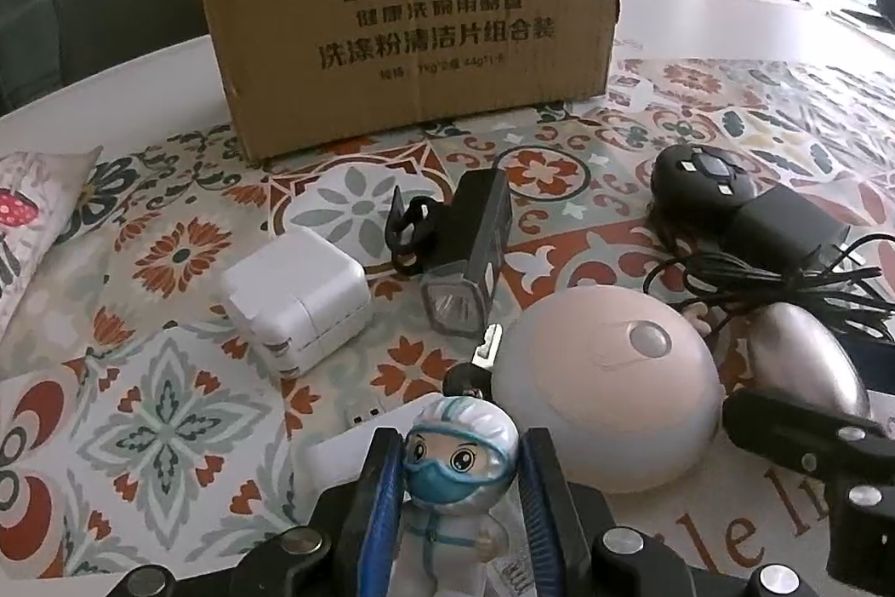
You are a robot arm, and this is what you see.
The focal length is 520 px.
- The masked figurine doesn't move. Which way, right or left, does the white charger cube near [298, 296] need to travel in the image to reach it?
- right
- The cardboard box near [369, 0] remains still. In the picture, must the masked figurine travel down or up to get to it?
- up
- Based on the image, is the white charger cube near [298, 296] more than 0.02 metres across? Yes or no?
- yes
- To put the white charger cube near [298, 296] at the cardboard box near [369, 0], which way in the frame must it move? Answer with up or down.
- up
- Thinking about the masked figurine, would the white charger cube near [298, 296] need to go farther away from the camera or closer to the camera to end up in the same spot?
- closer
- Would getting the masked figurine to the cardboard box near [369, 0] involve moving it closer to the camera or farther from the camera?
- farther
